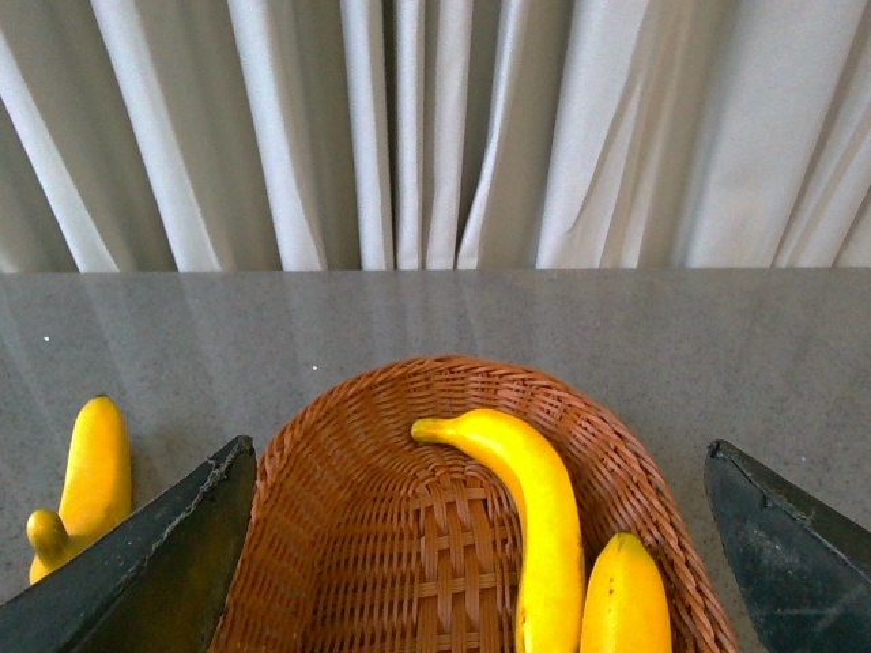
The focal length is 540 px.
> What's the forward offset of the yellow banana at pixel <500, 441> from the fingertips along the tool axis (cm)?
Ignoring sideways offset, the yellow banana at pixel <500, 441> is ahead of the fingertips along the gripper's axis by 18.7 centimeters.
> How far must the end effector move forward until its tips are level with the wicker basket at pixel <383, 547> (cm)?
Ignoring sideways offset, the wicker basket at pixel <383, 547> is ahead of the fingertips along the gripper's axis by 13.9 centimeters.
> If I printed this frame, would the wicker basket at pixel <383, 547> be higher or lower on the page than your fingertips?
The wicker basket at pixel <383, 547> is lower in the frame.
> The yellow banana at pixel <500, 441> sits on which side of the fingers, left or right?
Compared with the jaws, the yellow banana at pixel <500, 441> is off to the right.
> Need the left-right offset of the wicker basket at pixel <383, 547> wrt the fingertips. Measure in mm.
Compared with the fingertips, the wicker basket at pixel <383, 547> sits off to the side by 40 millimeters left.
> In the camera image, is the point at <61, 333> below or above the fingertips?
In the camera image, the point at <61, 333> is above the fingertips.
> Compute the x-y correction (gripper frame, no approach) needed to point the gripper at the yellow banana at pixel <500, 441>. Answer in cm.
The alignment correction needed for the yellow banana at pixel <500, 441> in the gripper's frame is 3.2 centimeters right and 16.2 centimeters down.
